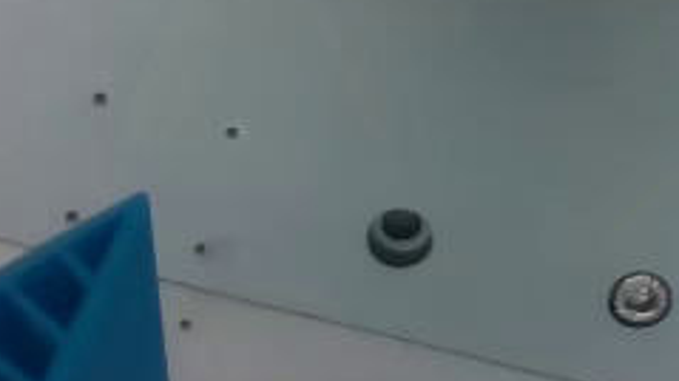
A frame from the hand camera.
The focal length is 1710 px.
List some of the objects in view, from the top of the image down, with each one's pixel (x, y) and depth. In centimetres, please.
- black rubber grommet: [399, 237], 47.4 cm
- metal screw: [640, 299], 48.2 cm

